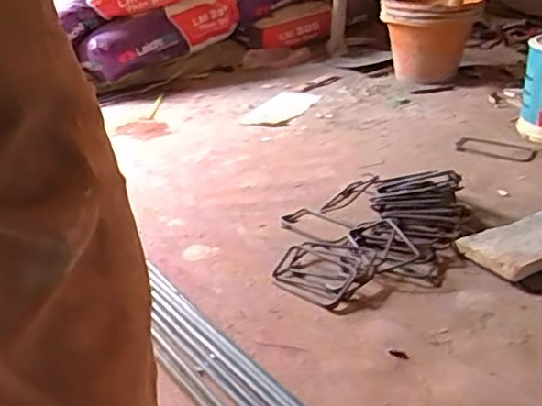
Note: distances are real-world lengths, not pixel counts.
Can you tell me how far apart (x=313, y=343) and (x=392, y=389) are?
0.122 metres

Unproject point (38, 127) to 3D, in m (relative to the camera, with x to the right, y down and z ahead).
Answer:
(-0.097, -0.031, 0.264)

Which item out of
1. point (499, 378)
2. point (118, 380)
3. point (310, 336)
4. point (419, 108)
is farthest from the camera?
point (419, 108)

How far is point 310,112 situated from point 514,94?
53.9 centimetres

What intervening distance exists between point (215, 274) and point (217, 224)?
149 mm

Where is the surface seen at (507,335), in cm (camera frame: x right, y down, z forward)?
(28.8, 16.3, 78.3)

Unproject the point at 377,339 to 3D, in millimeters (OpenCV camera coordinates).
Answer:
(132, 171, 796)

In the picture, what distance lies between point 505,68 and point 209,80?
0.969 meters

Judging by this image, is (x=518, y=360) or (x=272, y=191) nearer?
(x=518, y=360)

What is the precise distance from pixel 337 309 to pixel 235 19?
1469mm

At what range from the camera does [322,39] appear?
232.0 cm

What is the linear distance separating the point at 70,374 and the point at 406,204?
2.736ft

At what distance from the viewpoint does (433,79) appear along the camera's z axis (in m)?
1.855

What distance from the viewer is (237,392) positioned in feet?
2.322

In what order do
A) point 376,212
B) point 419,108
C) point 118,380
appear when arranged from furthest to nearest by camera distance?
1. point 419,108
2. point 376,212
3. point 118,380

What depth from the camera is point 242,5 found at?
216.4 centimetres

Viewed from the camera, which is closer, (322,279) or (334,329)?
(334,329)

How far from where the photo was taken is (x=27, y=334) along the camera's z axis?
0.933 feet

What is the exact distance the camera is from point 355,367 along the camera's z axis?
74.4cm

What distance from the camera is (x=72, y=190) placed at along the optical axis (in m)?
0.271

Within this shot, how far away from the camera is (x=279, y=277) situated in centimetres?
93.1

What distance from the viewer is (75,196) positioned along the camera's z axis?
27.1cm
